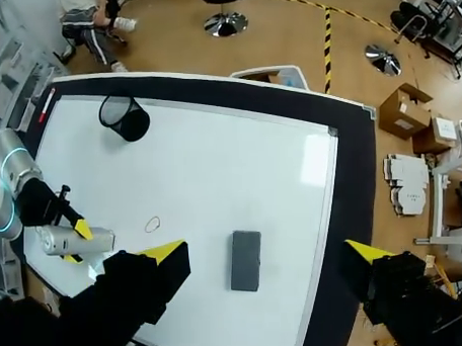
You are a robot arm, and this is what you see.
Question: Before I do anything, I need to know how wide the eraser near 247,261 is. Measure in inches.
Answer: 1.9

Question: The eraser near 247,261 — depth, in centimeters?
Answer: 34.4

